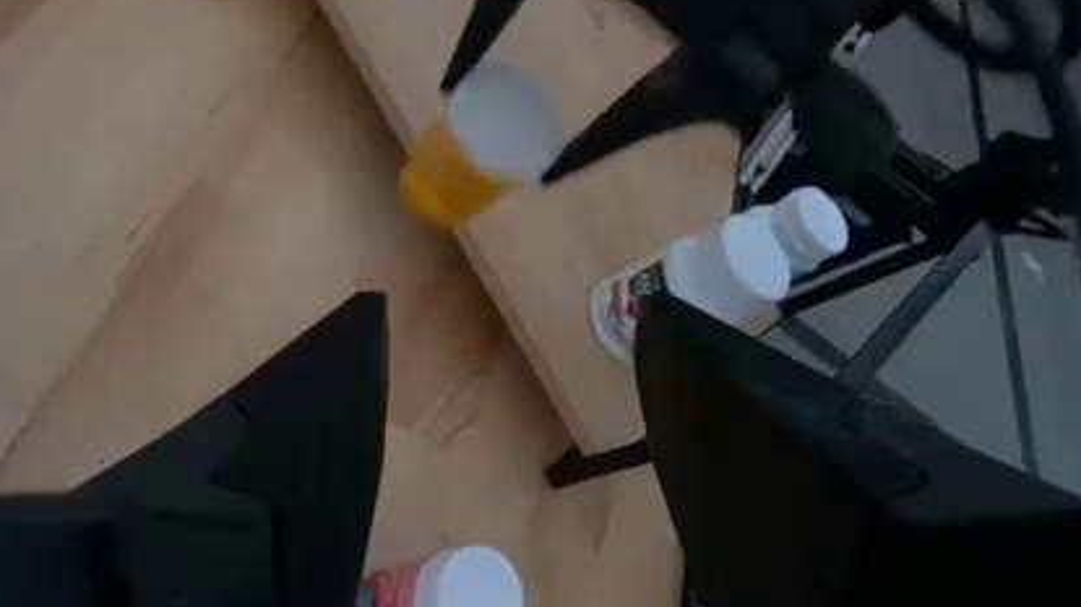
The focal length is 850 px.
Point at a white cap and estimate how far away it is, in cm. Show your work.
Position in the image: (470, 595)
Endpoints: (418, 599), (522, 599)
Apparent size = 522 - 418 = 104 px
Actual size ≈ 4.0 cm
Distance = focal length · actual size / apparent size = 850 · 4.0 / 104 = 32.7 cm
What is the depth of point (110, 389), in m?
0.353
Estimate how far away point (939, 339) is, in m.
2.326
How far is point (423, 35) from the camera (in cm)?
48.7
